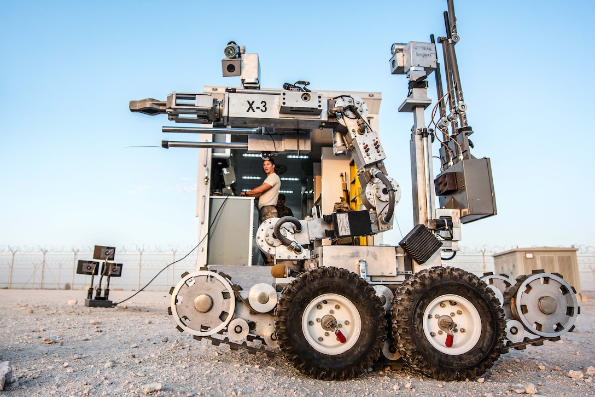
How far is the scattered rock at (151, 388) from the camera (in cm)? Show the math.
Opposite edges: (143, 390), (162, 385)
Real size ~ 11.8 cm
Size in pixels = sqrt((162 - 143)**2 + (390 - 385)**2) = 20 px
Focal length ~ 420 px
Depth = focal length * real size / size in pixels = 420 * 11.8 / 20 = 247.8 cm
